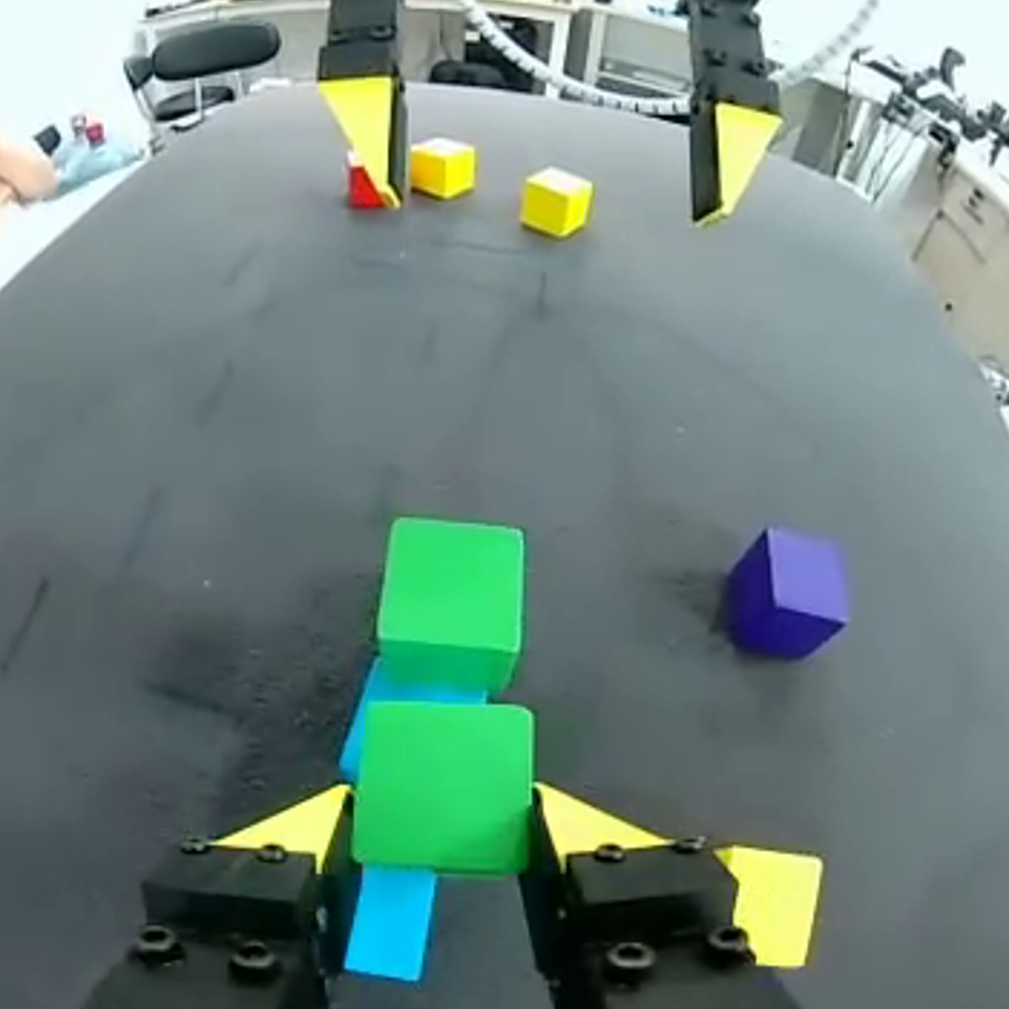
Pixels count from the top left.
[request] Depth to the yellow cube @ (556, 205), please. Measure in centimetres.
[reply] The distance from the camera to the yellow cube @ (556, 205) is 30.1 centimetres.
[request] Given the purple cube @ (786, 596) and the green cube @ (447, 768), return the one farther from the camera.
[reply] Of the purple cube @ (786, 596) and the green cube @ (447, 768), the one farther from the camera is the purple cube.
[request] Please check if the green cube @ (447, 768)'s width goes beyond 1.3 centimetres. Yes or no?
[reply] Yes
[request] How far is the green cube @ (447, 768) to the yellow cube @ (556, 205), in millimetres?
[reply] The actual distance between the green cube @ (447, 768) and the yellow cube @ (556, 205) is close to 320 millimetres.
